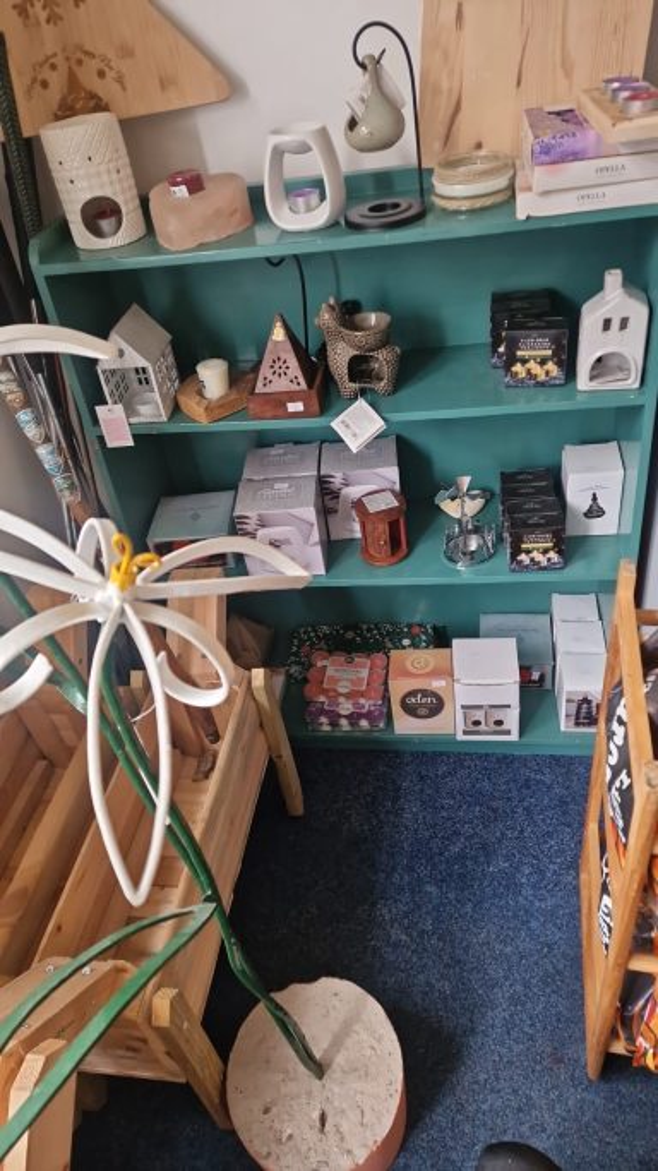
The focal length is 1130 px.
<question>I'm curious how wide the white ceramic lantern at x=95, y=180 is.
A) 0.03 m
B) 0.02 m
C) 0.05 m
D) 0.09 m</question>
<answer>D</answer>
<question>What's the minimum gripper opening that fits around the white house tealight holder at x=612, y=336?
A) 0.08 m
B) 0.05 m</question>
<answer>A</answer>
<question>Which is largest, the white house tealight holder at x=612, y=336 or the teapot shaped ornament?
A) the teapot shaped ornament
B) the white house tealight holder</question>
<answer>B</answer>
